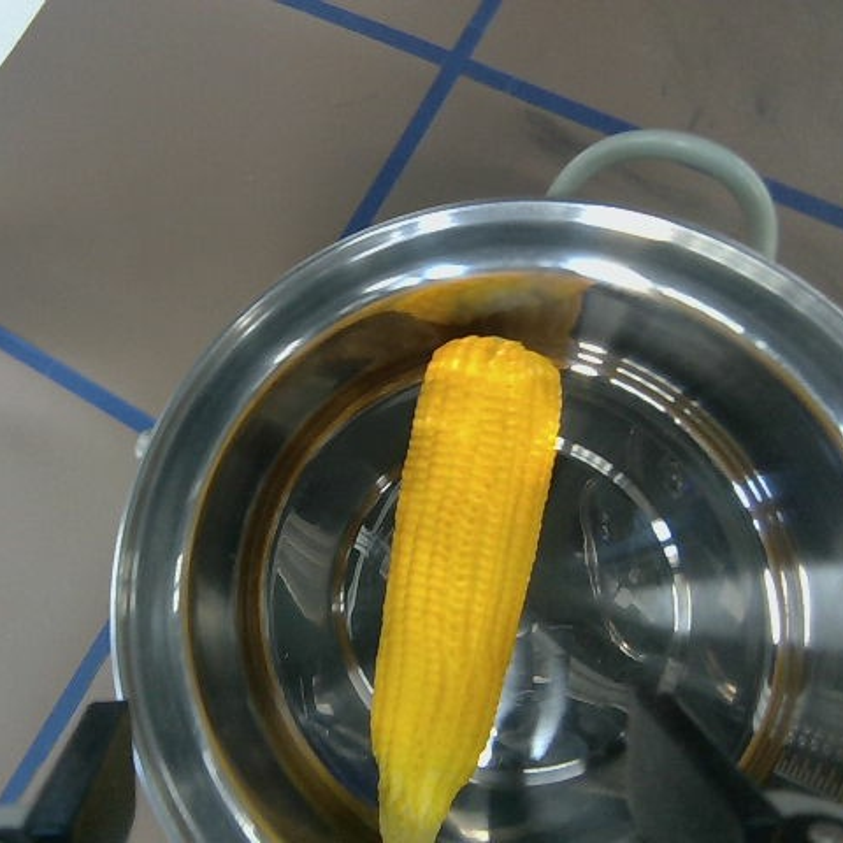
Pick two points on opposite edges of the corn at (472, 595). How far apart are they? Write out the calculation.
Physical span ≈ 4.5 cm
Endpoints: (388, 579), (522, 606)
Span in the image = √((522 - 388)² + (606 - 579)²) = 137 px
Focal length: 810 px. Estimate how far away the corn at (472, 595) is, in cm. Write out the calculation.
Depth = focal length · physical span / span in the image = 810 · 4.5 / 137 = 26.6 cm
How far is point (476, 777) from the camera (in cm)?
30.1
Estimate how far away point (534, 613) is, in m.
0.32
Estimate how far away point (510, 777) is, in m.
0.30
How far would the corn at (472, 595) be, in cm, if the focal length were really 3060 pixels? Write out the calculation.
Depth = focal length · physical span / span in the image = 3060 · 4.5 / 137 = 100.5 cm
